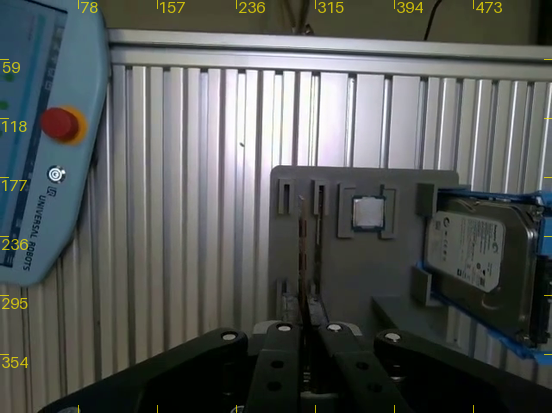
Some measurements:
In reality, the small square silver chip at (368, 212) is 0.033 m wide.
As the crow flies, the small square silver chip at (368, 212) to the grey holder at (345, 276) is 0.075 m.
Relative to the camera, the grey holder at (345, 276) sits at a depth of 0.376 m.
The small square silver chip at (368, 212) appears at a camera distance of 0.358 m.
